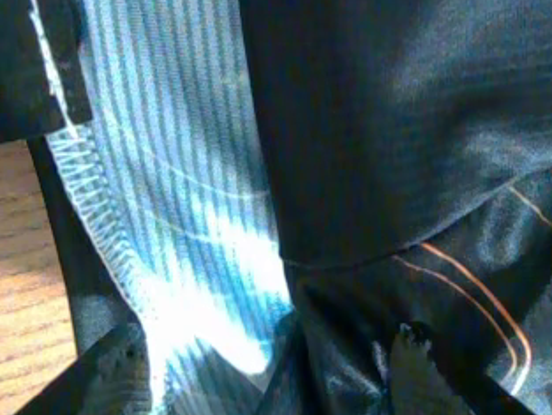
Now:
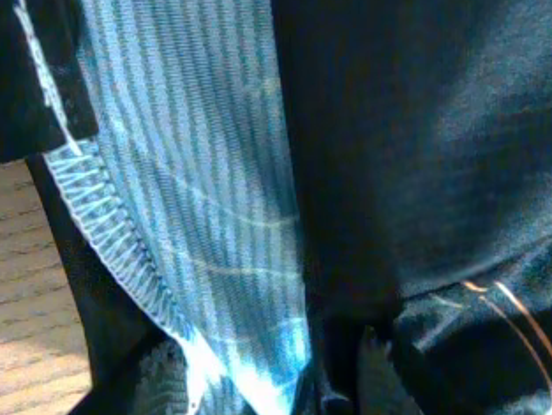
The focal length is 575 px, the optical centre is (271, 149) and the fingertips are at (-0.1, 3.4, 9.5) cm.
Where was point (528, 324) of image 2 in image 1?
[476, 285]
